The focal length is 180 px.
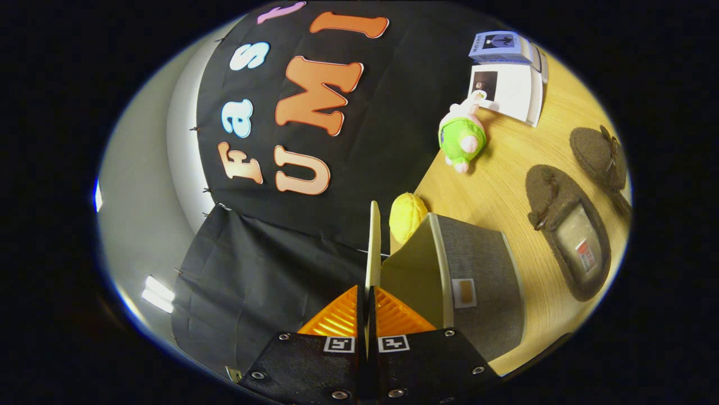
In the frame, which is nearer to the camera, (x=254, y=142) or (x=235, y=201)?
(x=254, y=142)

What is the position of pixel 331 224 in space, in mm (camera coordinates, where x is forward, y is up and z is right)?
(1106, -104, -200)

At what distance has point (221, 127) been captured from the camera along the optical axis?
2.217 ft

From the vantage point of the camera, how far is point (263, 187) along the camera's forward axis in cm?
95.3

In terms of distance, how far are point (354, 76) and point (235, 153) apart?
0.772m

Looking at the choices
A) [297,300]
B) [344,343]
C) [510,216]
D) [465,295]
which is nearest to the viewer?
[344,343]

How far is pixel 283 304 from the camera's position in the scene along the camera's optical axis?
0.800 meters

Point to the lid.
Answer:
[373,247]

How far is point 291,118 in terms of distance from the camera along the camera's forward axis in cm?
64.8

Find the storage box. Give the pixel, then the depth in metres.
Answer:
[482, 281], 0.181 metres

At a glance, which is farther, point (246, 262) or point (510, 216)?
point (246, 262)

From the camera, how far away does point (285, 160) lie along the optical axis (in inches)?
31.90

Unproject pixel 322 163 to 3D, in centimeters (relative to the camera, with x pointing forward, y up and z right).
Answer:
(80.6, 24.0, -19.4)

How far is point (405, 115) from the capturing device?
1.966 feet

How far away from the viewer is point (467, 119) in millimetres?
319

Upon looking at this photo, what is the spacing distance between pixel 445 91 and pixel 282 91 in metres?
0.643

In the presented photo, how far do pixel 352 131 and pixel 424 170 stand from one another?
364 mm

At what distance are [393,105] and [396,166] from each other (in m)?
0.304

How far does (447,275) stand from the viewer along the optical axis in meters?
0.178
